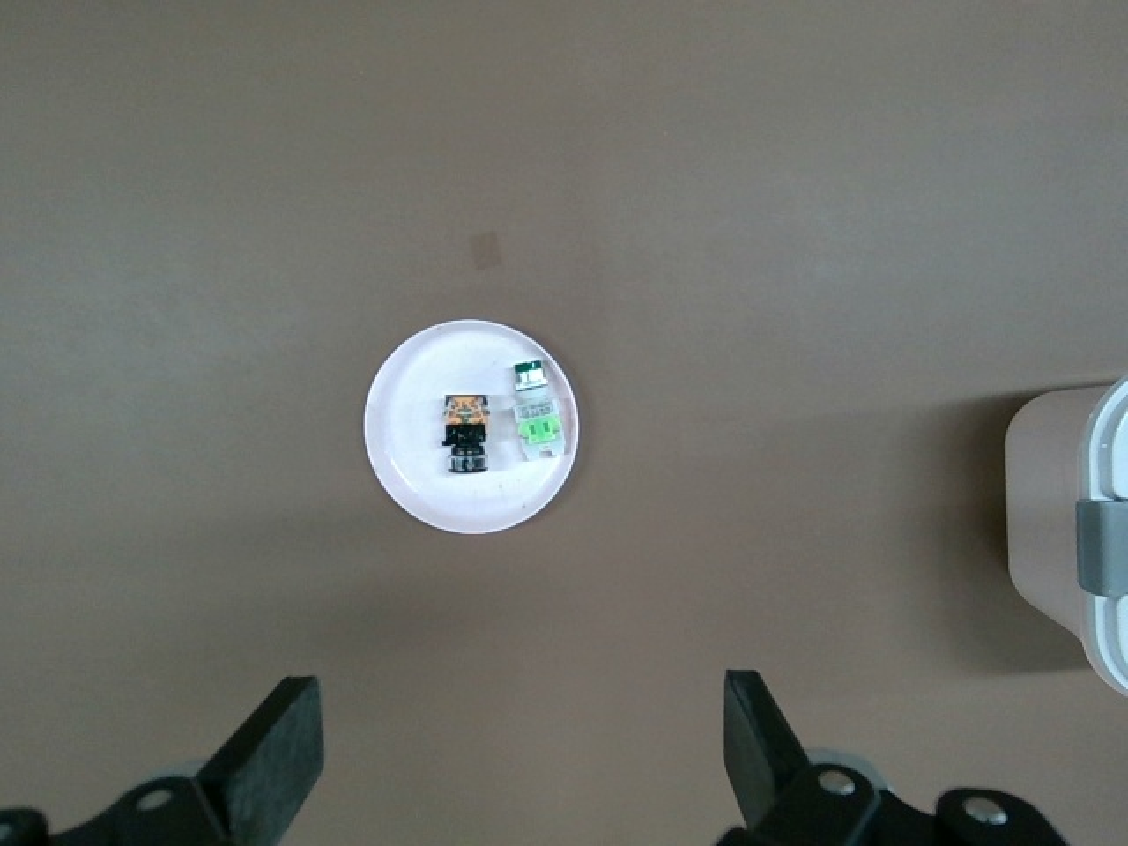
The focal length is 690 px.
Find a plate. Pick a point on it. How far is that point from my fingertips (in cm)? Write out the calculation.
Where the fingertips would meet: at (526, 688), depth ~ 16.4 cm
Plate: at (460, 356), depth ~ 59.7 cm
Forward = object depth - fingertip depth = 59.7 - 16.4 = 43.3 cm
Right of the fingertips ~ -8.5 cm
Down from the fingertips ~ -12.7 cm
Distance = sqrt(forward**2 + right**2 + down**2) = sqrt(43.3**2 + (-8.5)**2 + (-12.7)**2) = 45.9 cm
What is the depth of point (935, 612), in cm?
61.6
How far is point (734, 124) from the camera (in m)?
0.579
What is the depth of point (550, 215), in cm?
58.9
